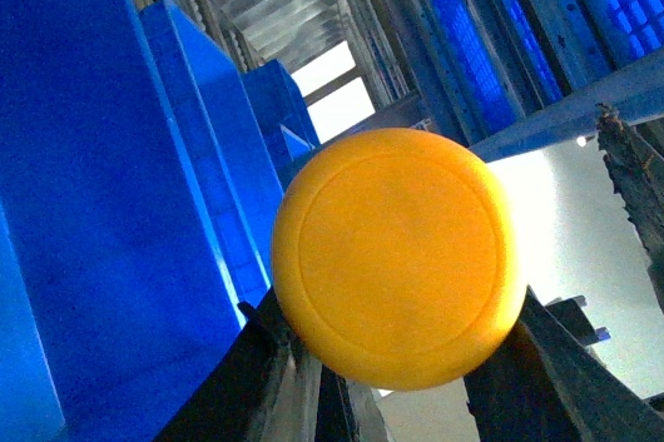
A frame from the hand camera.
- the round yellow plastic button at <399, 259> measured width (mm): 34
